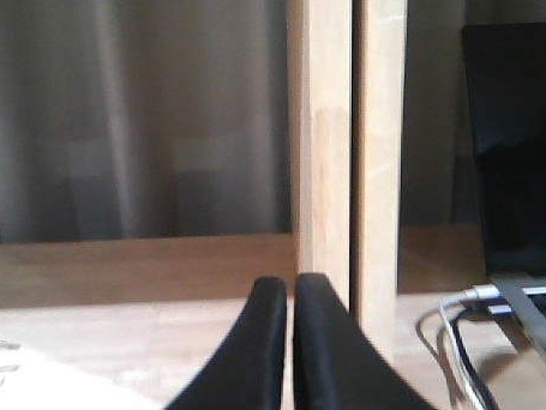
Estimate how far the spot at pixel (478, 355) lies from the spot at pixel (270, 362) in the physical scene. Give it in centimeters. 36.5 cm
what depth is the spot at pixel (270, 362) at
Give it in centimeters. 8.6 cm
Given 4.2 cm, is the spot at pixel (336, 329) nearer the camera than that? No
